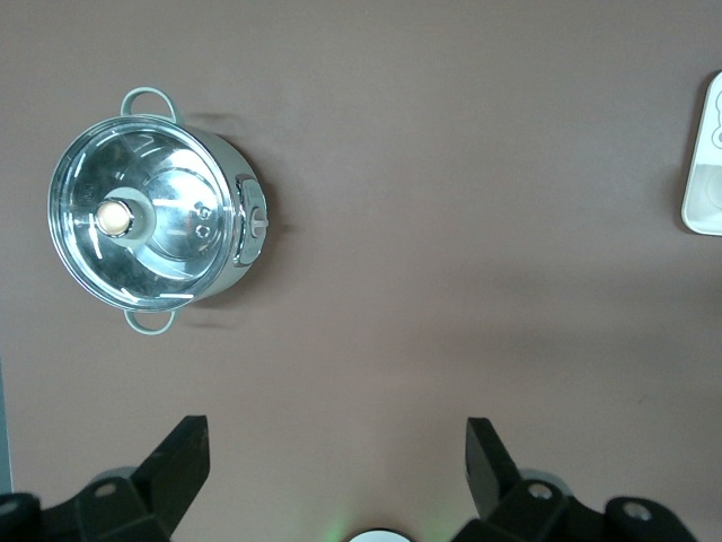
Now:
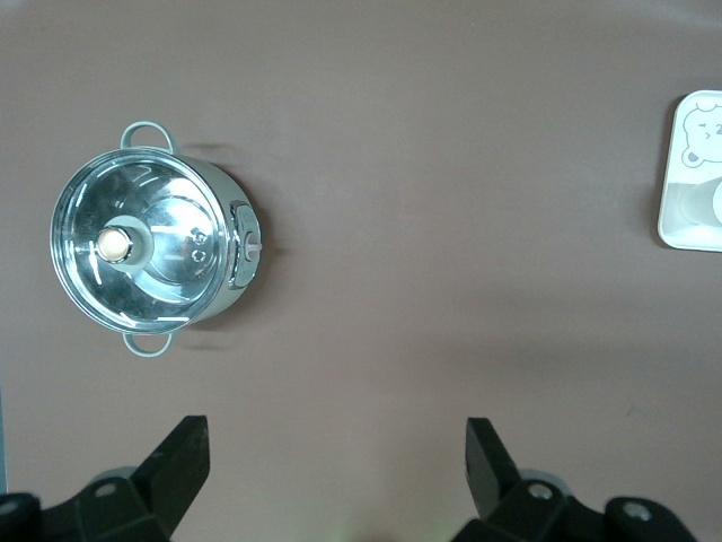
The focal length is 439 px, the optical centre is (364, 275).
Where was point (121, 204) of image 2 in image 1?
[121, 176]
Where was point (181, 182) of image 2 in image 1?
[184, 153]
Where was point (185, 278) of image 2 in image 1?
[188, 254]
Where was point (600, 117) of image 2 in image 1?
[627, 93]
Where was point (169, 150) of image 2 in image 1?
[172, 119]
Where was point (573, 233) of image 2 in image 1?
[592, 215]
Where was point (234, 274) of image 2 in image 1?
[239, 251]
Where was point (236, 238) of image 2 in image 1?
[242, 214]
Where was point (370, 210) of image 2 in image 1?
[381, 187]
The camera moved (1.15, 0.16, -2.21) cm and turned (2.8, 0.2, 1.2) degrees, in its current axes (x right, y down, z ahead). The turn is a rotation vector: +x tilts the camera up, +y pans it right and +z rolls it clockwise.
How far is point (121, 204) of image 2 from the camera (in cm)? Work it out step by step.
In image 1: (121, 176)
Lens distortion: small
Without the rotation = (121, 176) rotated by (-2.8, -0.2, -1.2) degrees = (120, 203)
Parallax in x = 120 - 121 = -1 px, too small to triangulate
Estimated depth ≈ 60.6 cm
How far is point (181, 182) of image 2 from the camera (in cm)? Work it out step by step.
In image 1: (184, 153)
Lens distortion: small
Without the rotation = (184, 153) rotated by (-2.8, -0.2, -1.2) degrees = (182, 179)
Parallax in y = 179 - 182 = -3 px, too small to triangulate
Estimated depth ≈ 60.3 cm
